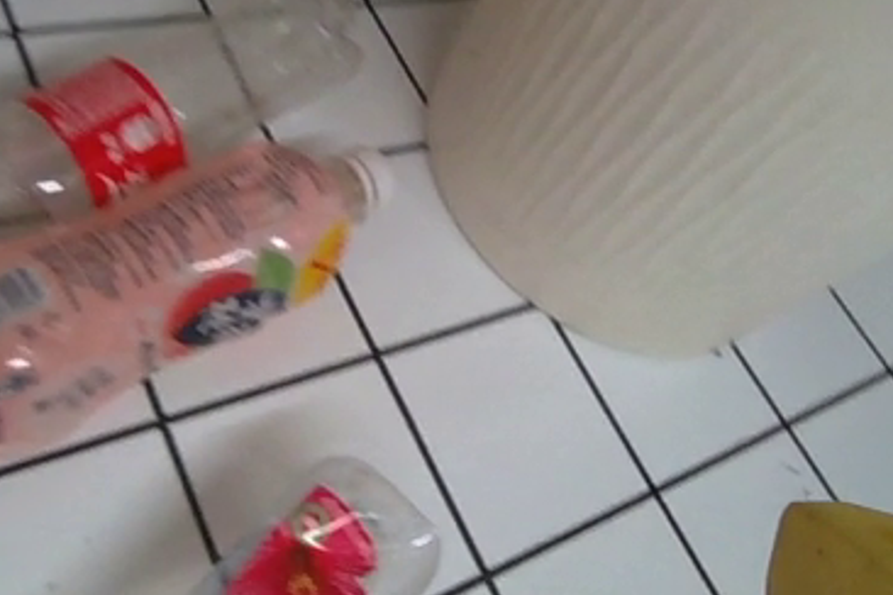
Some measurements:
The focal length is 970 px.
**Need the left-right offset of the pink bottle @ x=103, y=301 wrt the fingertips. Write numbers in words.**
left nine centimetres

**Along the approach direction, how far must the gripper still advance to reach the pink bottle @ x=103, y=301? Write numbers in words.**
twenty centimetres

